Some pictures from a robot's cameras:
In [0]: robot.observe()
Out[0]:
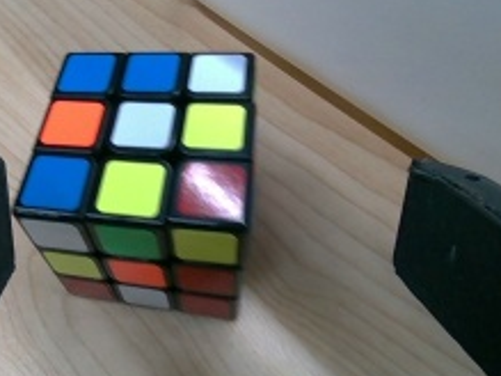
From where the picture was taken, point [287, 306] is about 6.3 inches away.
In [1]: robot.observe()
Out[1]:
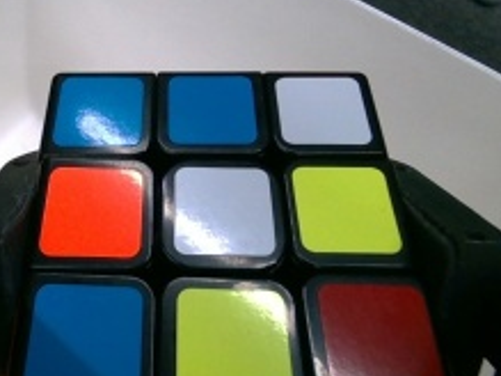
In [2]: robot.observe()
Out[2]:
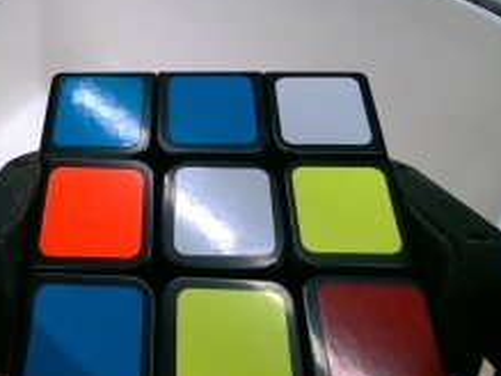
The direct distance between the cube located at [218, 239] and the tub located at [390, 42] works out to 6.1 inches.
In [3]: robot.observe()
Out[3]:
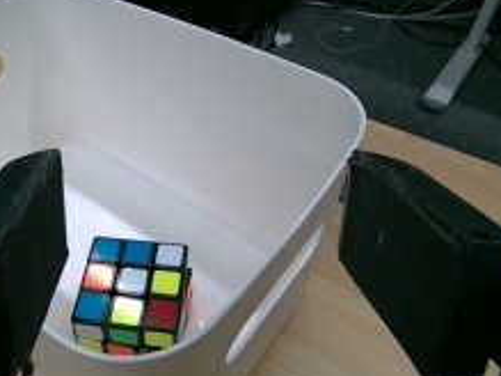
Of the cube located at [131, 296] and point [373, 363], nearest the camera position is the cube located at [131, 296].
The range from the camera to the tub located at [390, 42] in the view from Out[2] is 8.1 inches.
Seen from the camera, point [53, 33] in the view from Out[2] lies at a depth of 11.8 inches.
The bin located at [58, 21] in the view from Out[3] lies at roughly 13.3 inches from the camera.
